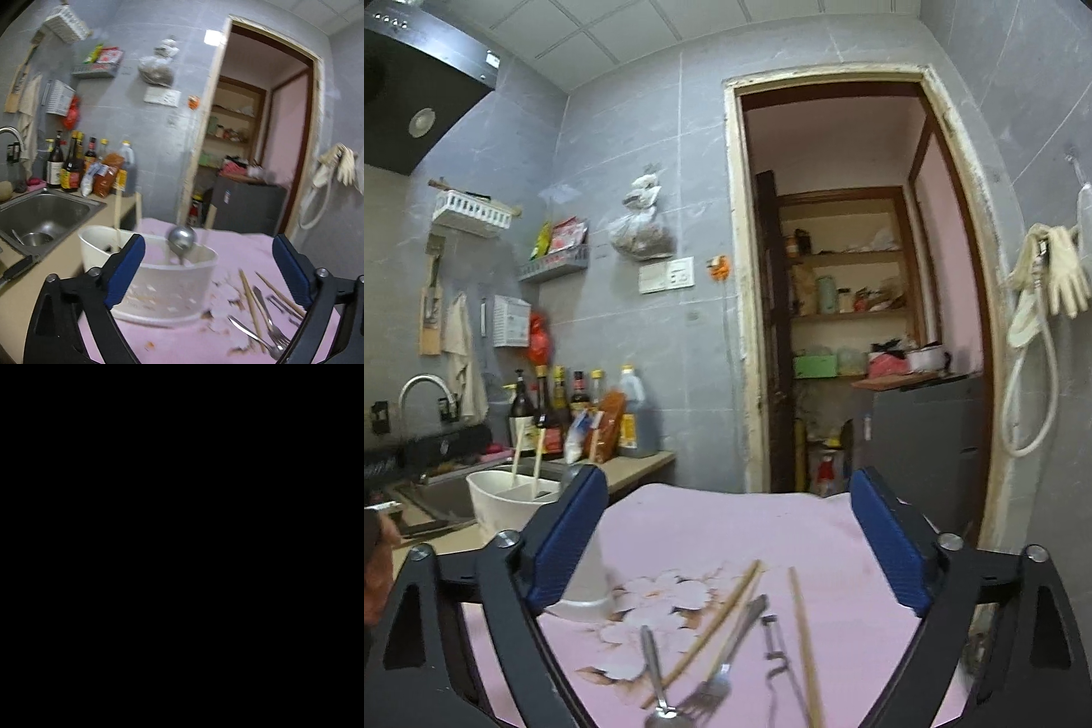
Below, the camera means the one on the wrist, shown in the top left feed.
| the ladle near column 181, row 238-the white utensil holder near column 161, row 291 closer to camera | white utensil holder |
